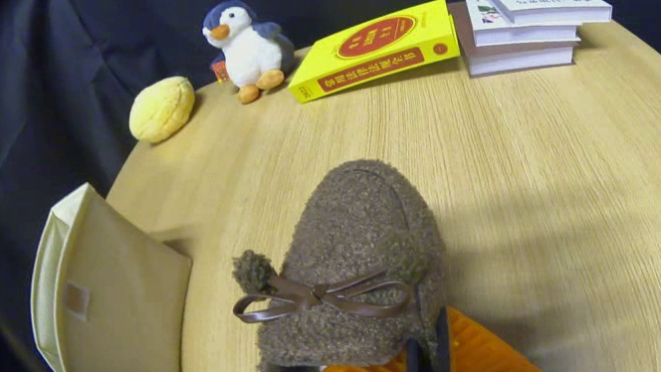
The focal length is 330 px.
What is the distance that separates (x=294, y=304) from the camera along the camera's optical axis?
0.125 meters

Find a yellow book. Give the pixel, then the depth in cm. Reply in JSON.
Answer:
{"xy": [374, 50], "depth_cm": 42.5}

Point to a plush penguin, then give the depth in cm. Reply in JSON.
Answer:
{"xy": [244, 47], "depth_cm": 54.9}

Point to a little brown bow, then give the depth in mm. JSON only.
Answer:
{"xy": [322, 295], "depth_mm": 124}

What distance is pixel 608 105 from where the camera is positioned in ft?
0.869

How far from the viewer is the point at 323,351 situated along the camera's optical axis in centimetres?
10.5

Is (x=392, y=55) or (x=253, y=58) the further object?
(x=253, y=58)

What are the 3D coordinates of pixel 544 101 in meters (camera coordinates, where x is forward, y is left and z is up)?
(0.312, -0.245, 0.117)

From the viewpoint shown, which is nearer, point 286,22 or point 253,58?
point 253,58

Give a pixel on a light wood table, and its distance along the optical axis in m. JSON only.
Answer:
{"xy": [577, 187], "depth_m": 0.229}

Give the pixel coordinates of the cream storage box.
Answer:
(110, 295)

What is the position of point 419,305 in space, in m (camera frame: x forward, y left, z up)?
(0.118, -0.032, -0.055)

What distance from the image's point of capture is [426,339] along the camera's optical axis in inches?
4.24

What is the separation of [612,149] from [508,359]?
0.937ft

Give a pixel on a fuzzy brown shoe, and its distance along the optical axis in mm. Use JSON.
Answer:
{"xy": [355, 256], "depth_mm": 135}

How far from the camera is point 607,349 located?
5.38 inches

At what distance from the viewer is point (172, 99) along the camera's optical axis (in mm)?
632

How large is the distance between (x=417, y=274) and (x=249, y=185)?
0.344 meters

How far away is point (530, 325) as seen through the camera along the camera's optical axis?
0.181m

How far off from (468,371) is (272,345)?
0.075m

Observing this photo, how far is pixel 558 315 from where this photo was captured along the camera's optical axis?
174mm

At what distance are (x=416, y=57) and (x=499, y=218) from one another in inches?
11.07

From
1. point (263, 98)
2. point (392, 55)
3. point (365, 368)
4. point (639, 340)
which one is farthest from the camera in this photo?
point (263, 98)
